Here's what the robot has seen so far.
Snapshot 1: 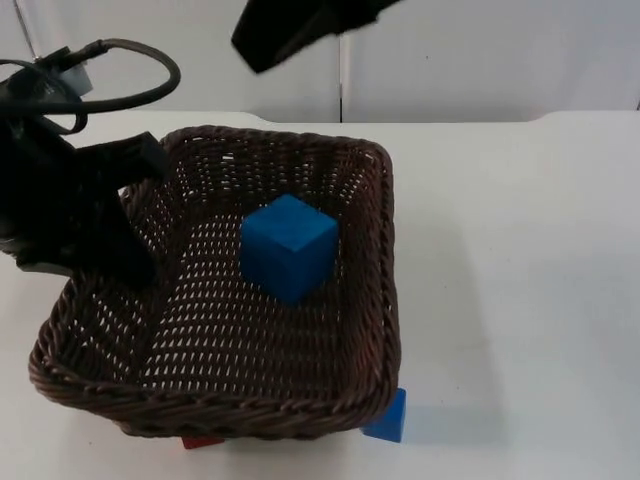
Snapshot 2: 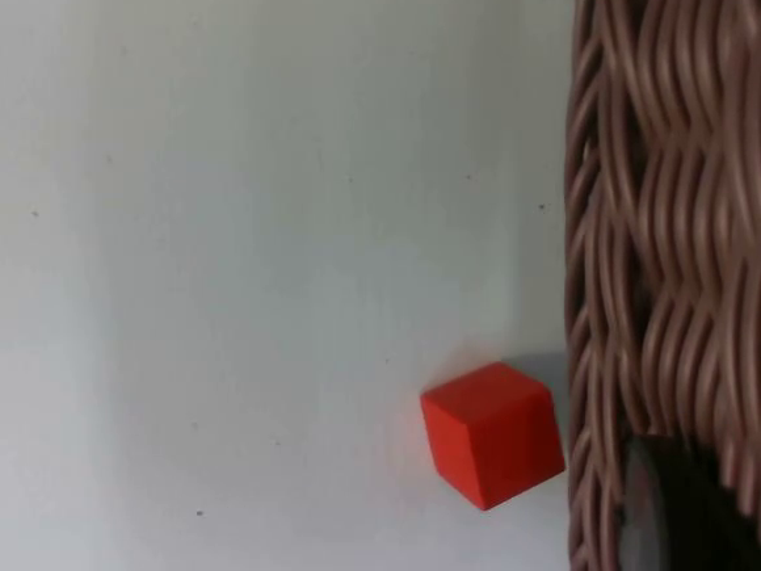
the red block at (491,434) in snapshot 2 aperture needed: 41 mm.
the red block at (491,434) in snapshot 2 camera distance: 229 mm.
